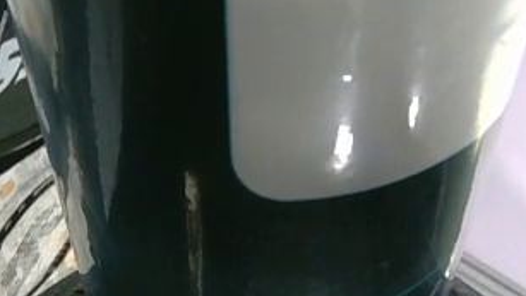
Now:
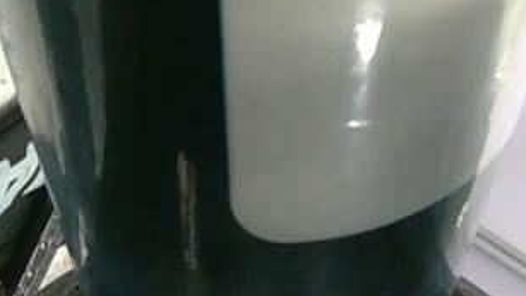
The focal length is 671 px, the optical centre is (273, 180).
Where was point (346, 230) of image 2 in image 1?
moved
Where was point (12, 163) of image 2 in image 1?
out of view
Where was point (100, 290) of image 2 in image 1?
on the gripper
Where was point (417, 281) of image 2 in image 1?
on the gripper
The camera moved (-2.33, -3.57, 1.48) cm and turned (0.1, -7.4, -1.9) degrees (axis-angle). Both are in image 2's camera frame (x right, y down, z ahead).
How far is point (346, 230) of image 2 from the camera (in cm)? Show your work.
Same point in image 1: it moved, so can't triangulate
Depth ≈ 8.1 cm
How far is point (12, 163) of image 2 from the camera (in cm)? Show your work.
Same point in image 1: out of view, so can't triangulate
Depth ≈ 39.4 cm
